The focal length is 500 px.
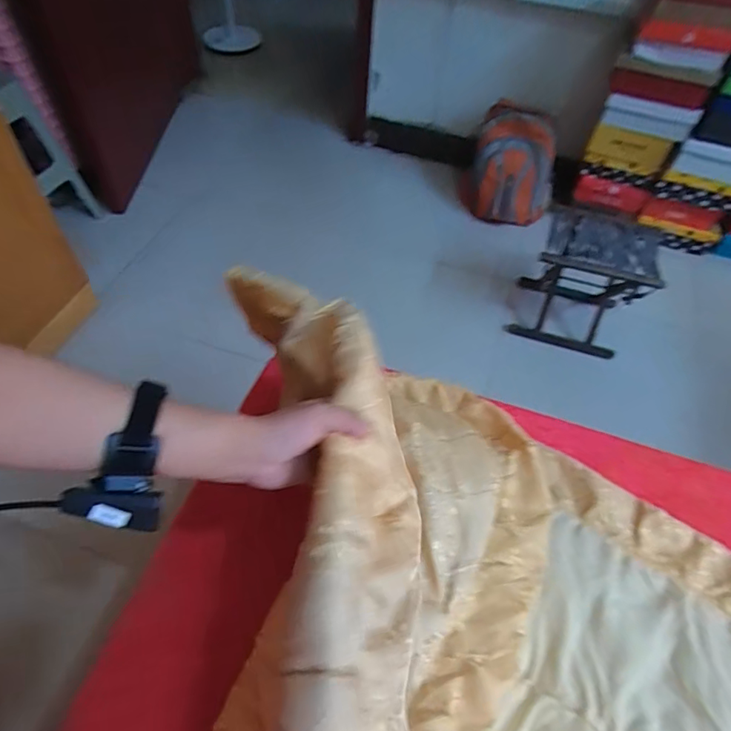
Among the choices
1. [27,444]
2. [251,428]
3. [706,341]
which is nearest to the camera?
[27,444]

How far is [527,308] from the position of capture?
160.0 centimetres

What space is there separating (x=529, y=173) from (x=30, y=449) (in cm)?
184.1

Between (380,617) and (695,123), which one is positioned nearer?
(380,617)

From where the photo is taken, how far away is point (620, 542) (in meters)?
0.690

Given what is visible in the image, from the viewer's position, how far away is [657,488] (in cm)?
74.6

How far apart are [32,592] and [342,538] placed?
3.250 ft

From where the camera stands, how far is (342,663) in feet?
1.096

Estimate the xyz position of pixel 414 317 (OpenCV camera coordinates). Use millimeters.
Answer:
(168, -165, 1720)

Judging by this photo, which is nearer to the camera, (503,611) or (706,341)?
(503,611)

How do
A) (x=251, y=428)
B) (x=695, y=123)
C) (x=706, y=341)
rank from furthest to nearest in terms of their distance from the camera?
1. (x=706, y=341)
2. (x=695, y=123)
3. (x=251, y=428)

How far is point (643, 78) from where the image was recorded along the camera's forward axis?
158.2 cm

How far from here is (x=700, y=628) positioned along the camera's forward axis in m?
0.619

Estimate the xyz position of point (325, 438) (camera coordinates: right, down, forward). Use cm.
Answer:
(-3.5, 6.3, 42.9)

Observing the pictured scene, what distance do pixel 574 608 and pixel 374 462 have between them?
37.9cm

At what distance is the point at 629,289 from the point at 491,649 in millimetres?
1175

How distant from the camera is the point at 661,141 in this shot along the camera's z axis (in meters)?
1.674

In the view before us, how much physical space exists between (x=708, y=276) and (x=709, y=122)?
61.4cm

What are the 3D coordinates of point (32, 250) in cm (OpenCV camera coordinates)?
(-77.5, -26.8, 115.9)

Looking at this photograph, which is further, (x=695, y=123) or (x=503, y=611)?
(x=695, y=123)

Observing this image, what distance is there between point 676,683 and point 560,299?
121.8cm

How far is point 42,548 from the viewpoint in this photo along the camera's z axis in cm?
104.3

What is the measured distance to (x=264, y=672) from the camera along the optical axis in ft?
1.722
